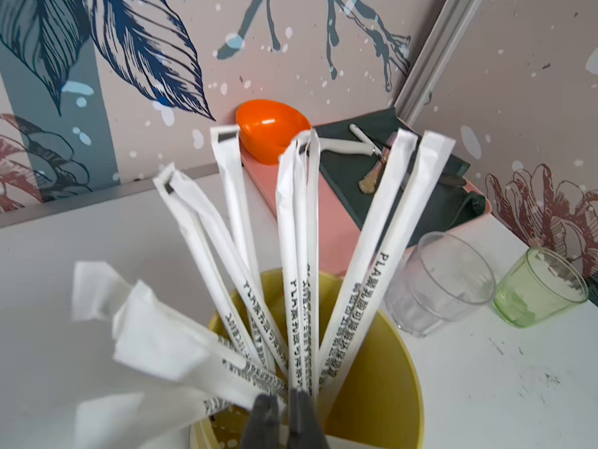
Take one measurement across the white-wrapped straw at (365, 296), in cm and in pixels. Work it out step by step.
Real size ≈ 16.3 cm
Edges: (318, 399), (441, 134)
Size in pixels = sqrt((441 - 318)^2 + (399 - 134)^2) = 292 px
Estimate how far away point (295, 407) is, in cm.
8.8
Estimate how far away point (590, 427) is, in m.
0.36
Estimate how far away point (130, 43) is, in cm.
36.7
